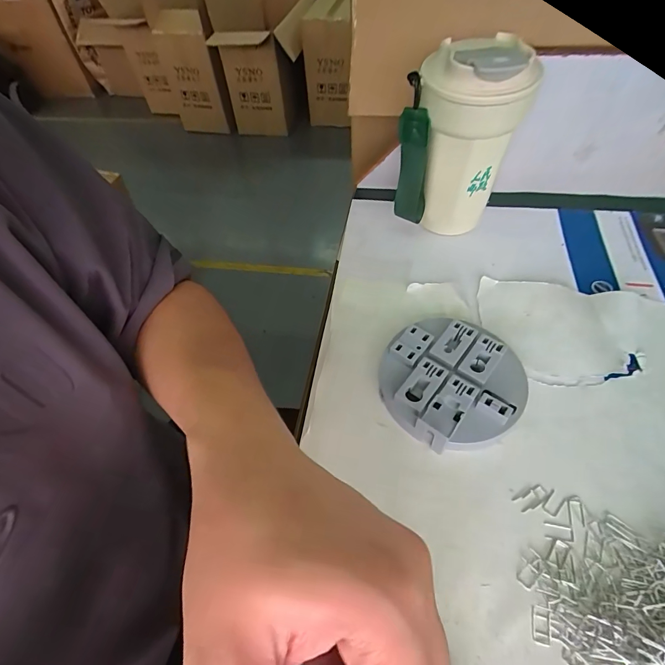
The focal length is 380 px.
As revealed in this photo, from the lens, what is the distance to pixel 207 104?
193.6 centimetres

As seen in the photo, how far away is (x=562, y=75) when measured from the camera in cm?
32.5

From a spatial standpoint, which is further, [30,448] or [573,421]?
[573,421]

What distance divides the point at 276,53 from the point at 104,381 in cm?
185.6

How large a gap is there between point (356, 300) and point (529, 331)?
0.481 feet

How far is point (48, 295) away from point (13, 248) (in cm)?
2.8

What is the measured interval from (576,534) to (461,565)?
0.234ft

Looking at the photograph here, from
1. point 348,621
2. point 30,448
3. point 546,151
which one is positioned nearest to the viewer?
point 348,621

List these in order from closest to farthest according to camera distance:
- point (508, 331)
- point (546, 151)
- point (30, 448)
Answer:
point (30, 448) < point (508, 331) < point (546, 151)

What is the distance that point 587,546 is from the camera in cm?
22.3

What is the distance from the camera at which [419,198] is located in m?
0.353

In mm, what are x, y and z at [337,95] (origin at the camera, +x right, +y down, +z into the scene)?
(23, -1161, 1872)

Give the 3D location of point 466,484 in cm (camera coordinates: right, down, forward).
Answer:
(8.8, 9.9, 25.0)

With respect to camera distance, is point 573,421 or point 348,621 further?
point 573,421

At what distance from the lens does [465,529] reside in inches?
9.21

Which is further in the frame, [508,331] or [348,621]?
[508,331]

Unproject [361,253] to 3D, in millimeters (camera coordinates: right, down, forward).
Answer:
(29, -79, 382)

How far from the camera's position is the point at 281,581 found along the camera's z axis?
116 mm

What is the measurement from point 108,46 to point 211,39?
0.827 metres

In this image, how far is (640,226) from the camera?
0.378m

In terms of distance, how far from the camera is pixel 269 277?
4.918 feet

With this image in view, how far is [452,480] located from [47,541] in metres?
0.237

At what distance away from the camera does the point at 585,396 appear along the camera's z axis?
27.9 centimetres
